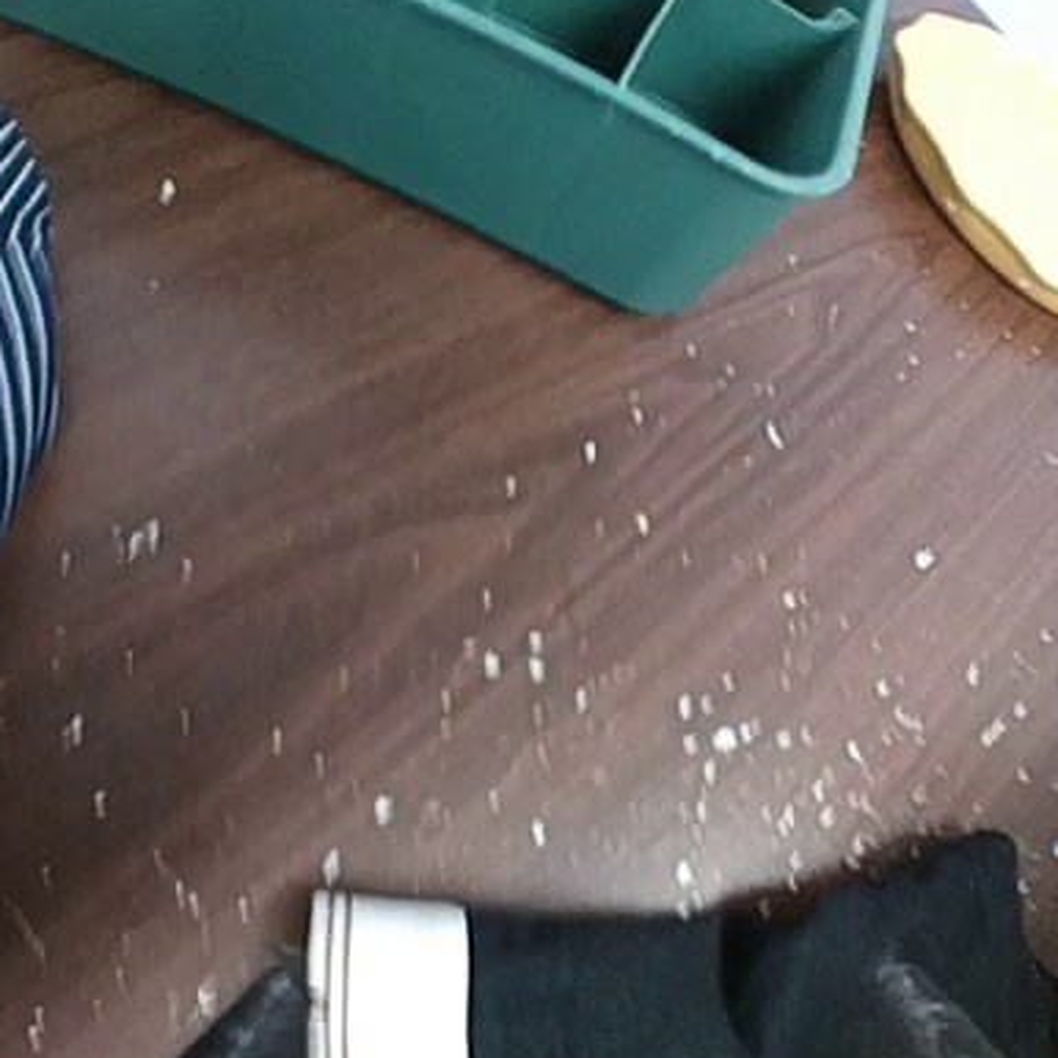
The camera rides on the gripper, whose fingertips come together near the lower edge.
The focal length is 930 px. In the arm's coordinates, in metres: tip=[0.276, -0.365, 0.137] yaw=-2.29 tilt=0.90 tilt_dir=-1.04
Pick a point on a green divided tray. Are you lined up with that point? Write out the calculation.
Green divided tray: at (365, 17)
Going straight down, the gripper lands at: (403, 960)
Offset right in the picture ≈ -0.041 m
Offset up in the picture ≈ 0.215 m
Picture right, in the arm's axes = (cos(yaw), sin(yaw)) = (cos(-2.29), sin(-2.29)) = (-0.659, -0.752)
Picture up, in the arm's axes = (-sin(yaw), cos(yaw)) = (0.752, -0.659)
Move = offset right × picture right + offset up × picture up = -0.041 × (-0.659, -0.752) + 0.215 × (0.752, -0.659) = (0.189, -0.111) m
New position = tip + move = (0.276, -0.365) + (0.189, -0.111) = (0.465, -0.476) m
Distance to move = √(0.189² + (-0.111)²) = 0.219 m
Lined up (within 0.02 m)? 0.219 ≥ 0.02, so no
